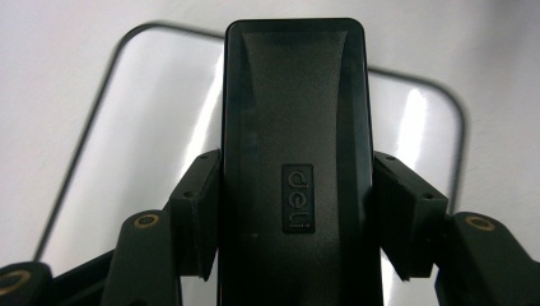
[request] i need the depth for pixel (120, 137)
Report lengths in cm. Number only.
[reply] 13.1
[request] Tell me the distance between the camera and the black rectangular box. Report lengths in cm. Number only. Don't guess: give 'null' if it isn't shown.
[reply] 8.1
